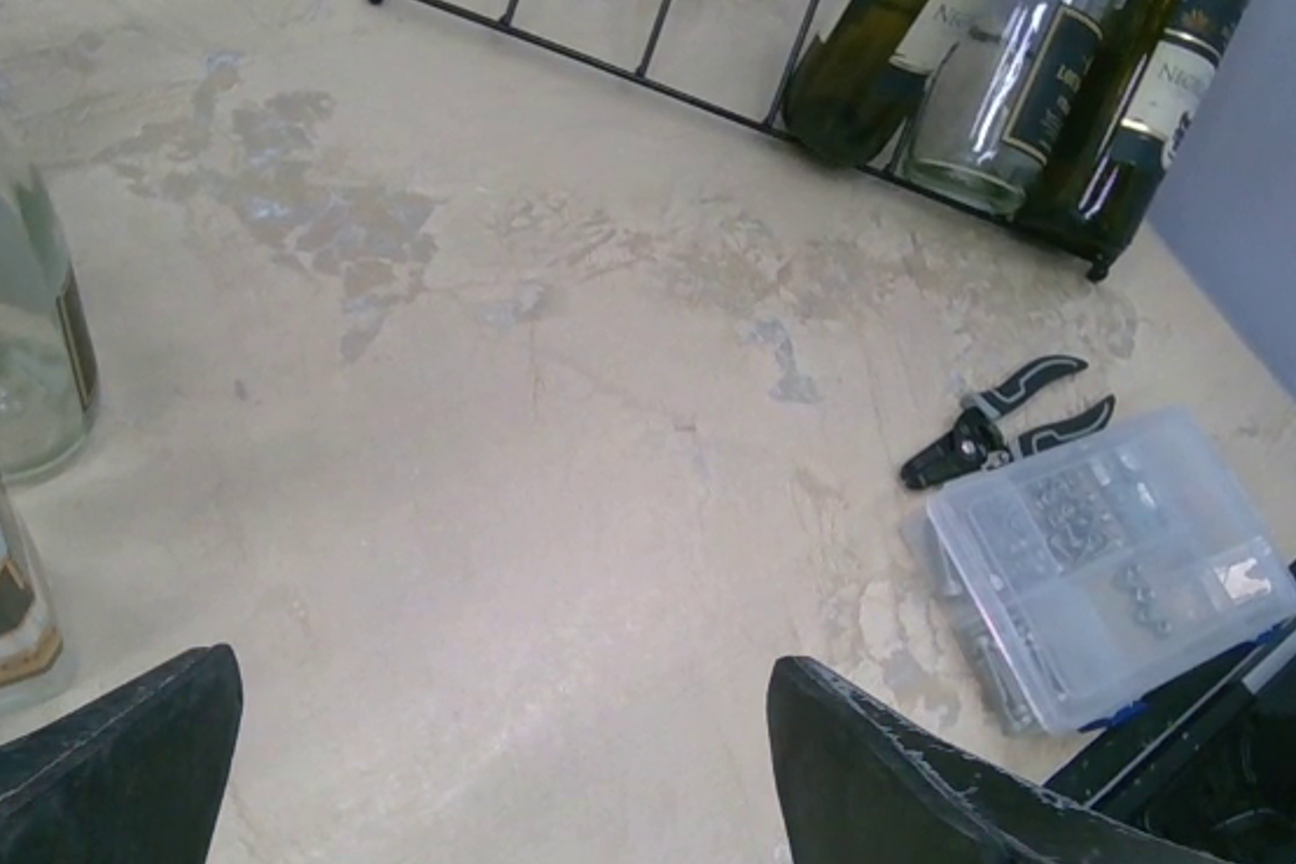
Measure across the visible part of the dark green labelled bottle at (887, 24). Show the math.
Actual span ~ 6.1 cm
Endpoints: (852, 0), (939, 59)
Apparent span = sqrt((939 - 852)**2 + (59 - 0)**2) = 105 px
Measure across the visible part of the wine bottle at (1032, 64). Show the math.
Actual span ~ 7.7 cm
Endpoints: (965, 35), (1082, 87)
Apparent span = sqrt((1082 - 965)**2 + (87 - 35)**2) = 128 px
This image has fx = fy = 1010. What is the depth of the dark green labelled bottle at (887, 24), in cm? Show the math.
Depth = focal length * actual span / apparent span = 1010 * 6.1 / 105 = 58.7 cm
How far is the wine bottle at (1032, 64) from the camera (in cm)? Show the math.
Depth = focal length * actual span / apparent span = 1010 * 7.7 / 128 = 60.8 cm
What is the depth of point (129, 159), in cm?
51.4
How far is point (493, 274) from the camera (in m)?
0.55
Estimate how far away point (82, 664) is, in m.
0.42
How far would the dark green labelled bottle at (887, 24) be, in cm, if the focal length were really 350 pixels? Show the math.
Depth = focal length * actual span / apparent span = 350 * 6.1 / 105 = 20.3 cm
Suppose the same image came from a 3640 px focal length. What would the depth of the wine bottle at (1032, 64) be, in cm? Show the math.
Depth = focal length * actual span / apparent span = 3640 * 7.7 / 128 = 219.0 cm
